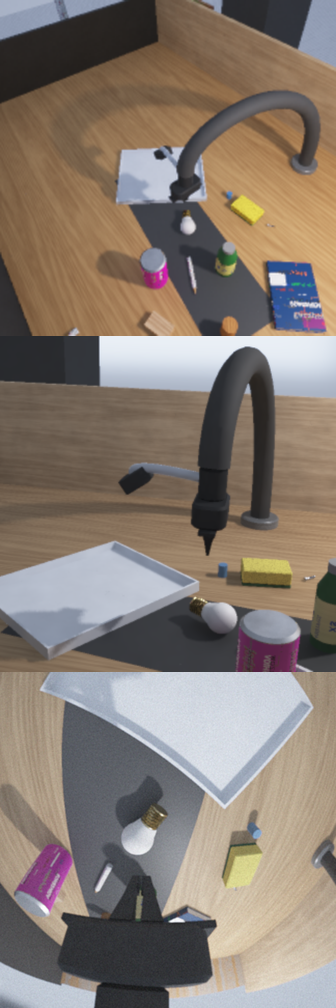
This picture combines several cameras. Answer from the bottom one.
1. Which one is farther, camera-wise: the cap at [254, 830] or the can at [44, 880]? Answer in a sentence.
Of the cap at [254, 830] and the can at [44, 880], the one with the larger depth is the cap.
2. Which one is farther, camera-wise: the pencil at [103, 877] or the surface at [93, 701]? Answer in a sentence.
Of the pencil at [103, 877] and the surface at [93, 701], the one with the larger depth is the pencil at [103, 877].
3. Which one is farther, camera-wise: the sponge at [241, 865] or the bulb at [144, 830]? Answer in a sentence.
Of the sponge at [241, 865] and the bulb at [144, 830], the one with the larger depth is the sponge.
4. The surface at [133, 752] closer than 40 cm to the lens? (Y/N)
Y
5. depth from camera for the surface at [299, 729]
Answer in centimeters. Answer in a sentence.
The range from the camera to the surface at [299, 729] is 15.4 cm.
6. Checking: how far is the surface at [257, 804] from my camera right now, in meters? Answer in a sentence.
The estimated depth of the surface at [257, 804] from the camera is 0.230 m.
